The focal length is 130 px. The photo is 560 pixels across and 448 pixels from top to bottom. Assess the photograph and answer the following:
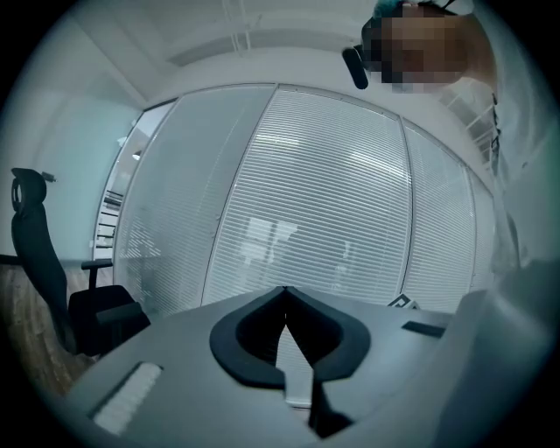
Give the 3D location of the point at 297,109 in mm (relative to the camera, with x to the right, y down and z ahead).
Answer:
(120, -834, 789)

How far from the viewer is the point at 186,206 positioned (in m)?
0.716

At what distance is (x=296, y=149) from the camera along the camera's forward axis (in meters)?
0.734

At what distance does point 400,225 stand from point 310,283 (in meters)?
0.635

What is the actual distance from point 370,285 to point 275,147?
0.966m

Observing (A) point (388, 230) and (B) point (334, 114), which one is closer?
(A) point (388, 230)

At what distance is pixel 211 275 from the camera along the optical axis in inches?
25.59

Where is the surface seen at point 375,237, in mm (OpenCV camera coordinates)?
(516, 79, 632)

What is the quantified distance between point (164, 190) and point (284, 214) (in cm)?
87.6

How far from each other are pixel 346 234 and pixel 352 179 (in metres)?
0.319

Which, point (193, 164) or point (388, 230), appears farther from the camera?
point (193, 164)

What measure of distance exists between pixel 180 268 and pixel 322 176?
993 mm

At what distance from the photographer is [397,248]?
0.613 meters

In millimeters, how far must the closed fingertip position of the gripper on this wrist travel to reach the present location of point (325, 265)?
579

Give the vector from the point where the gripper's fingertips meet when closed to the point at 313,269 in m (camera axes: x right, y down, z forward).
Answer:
(0.152, 0.175, 0.517)

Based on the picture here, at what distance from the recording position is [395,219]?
64.0 centimetres

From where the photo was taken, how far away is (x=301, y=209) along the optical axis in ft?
2.220

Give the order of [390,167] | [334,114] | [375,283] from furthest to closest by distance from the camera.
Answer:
1. [334,114]
2. [390,167]
3. [375,283]

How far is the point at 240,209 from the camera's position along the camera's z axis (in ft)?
2.279

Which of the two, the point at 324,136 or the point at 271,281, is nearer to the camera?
the point at 271,281

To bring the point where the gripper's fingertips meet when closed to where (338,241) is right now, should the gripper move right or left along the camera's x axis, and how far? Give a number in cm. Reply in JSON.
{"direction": "right", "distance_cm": 28.2}

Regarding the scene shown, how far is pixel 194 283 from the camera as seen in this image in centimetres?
63.7

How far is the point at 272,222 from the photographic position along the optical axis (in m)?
0.675

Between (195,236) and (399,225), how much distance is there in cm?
120.1

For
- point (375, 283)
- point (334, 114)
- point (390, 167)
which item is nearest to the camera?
point (375, 283)

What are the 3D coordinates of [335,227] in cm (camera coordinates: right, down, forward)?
(27.9, 2.4, 65.2)

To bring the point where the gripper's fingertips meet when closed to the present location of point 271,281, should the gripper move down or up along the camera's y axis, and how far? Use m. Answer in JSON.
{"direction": "down", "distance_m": 0.238}
